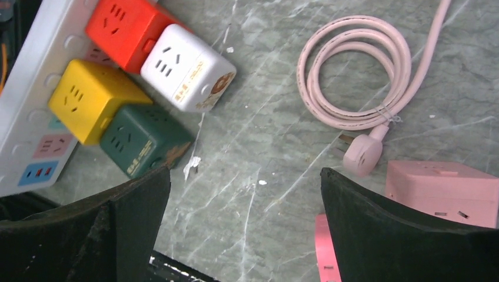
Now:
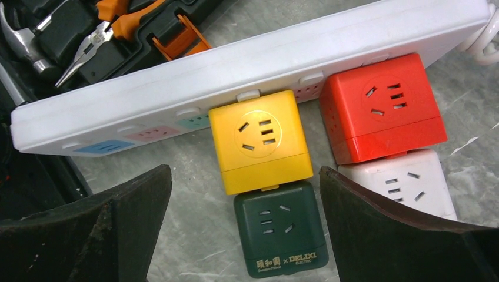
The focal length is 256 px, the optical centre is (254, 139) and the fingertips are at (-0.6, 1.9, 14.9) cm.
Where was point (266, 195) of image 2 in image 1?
[107, 128]
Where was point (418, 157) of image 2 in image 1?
[162, 36]
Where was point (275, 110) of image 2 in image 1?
[72, 78]
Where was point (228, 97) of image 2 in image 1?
[42, 88]
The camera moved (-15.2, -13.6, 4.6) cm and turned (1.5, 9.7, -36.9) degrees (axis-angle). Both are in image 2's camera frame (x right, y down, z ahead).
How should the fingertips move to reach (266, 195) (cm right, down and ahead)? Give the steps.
Same point in image 1: (107, 128)
Lens distortion: small
With the camera's turn undone = (107, 128) rotated by (-1.5, -9.7, 36.9) degrees = (87, 24)
Disparity in x = 87 - 266 = -179 px
Pixels from centre = 87 - 254 = -167 px
Depth = (focal length · move right - pixels from centre · move ahead) / disparity = (256 · (-15.2) - (-167) · 4.6) / (-179) = (-3891.2 - (-768.2)) / (-179) = -3123 / (-179) = 17.4 cm
Right of the camera = (x - centre x) · depth / focal length = (266 - 254) · 17.4 / 256 = 0.8 cm
Down from the camera = (y - centre y) · depth / focal length = (195 - 139) · 17.4 / 256 = 3.8 cm
Offset = (right, down, depth) - fingertips = (0.8, 3.8, 17.4) - (-0.6, 1.9, 14.9) = (1.4, 1.9, 2.5) cm
Between the fingers? no
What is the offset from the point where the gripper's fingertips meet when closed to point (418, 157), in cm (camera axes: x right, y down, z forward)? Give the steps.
Same point in image 1: (162, 36)
Lens distortion: small
With the camera's turn undone = (162, 36) rotated by (-1.5, -9.7, 36.9) degrees = (199, -11)
Disparity in x = 199 - 418 = -219 px
Pixels from centre = 199 - 254 = -55 px
Depth = (focal length · move right - pixels from centre · move ahead) / disparity = (256 · (-15.2) - (-55) · 4.6) / (-219) = (-3891.2 - (-253)) / (-219) = -3638.2 / (-219) = 16.6 cm
Right of the camera = (x - centre x) · depth / focal length = (418 - 254) · 16.6 / 256 = 10.6 cm
Down from the camera = (y - centre y) · depth / focal length = (157 - 139) · 16.6 / 256 = 1.2 cm
Offset = (right, down, depth) - fingertips = (10.6, 1.2, 16.6) - (-0.6, 1.9, 14.9) = (11.2, -0.7, 1.7) cm
Between the fingers? no
